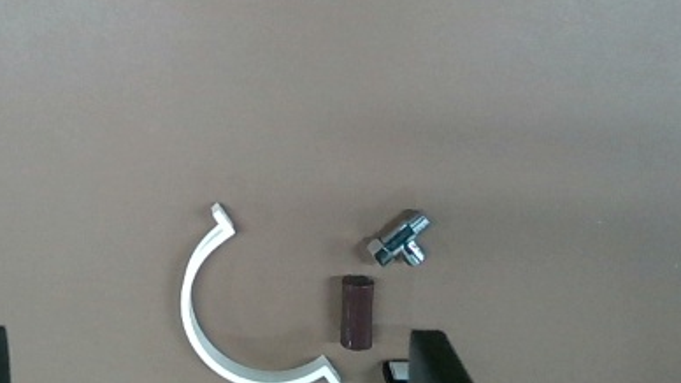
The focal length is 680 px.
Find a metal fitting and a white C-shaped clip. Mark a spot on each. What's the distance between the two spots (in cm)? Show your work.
Metal fitting: pixel (395, 243), depth ≈ 60.8 cm
White C-shaped clip: pixel (264, 380), depth ≈ 62.0 cm
Offset in the image plane ≈ 17.3 cm
Depth offset = 62.0 − 60.8 = 1.2 cm
Total distance = √(offset in the image plane² + depth offset²) = √(17.3² + 1.2²) = 17.3 cm
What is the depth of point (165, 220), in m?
0.621
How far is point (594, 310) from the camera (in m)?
0.635
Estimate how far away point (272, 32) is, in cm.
60.7
